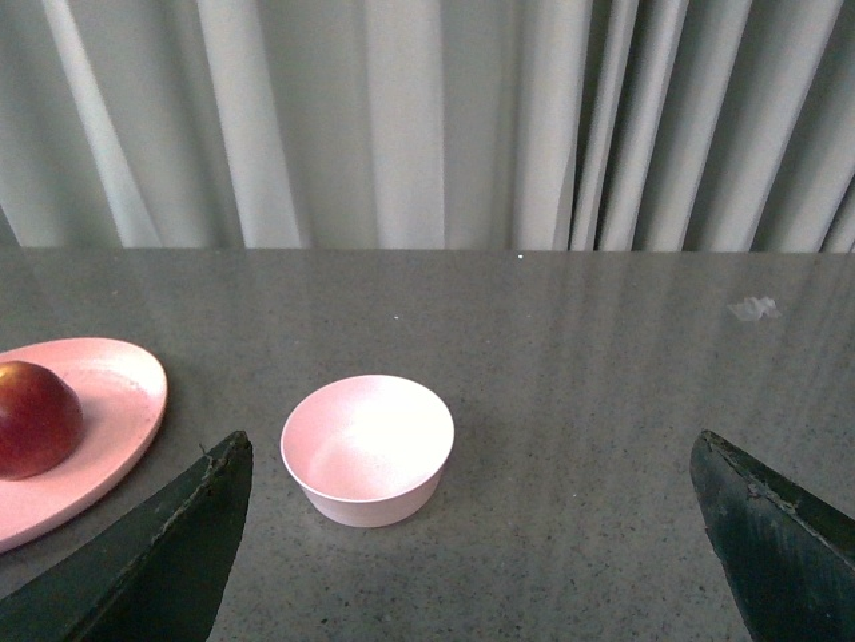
I need to move sideways to line up with the apple, and the move is 0.286 m left.
The approach depth from the fingertips to the apple is about 0.222 m.
The gripper's remaining advance to be level with the bowl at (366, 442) is 0.244 m.
Compared with the jaws, the bowl is off to the left.
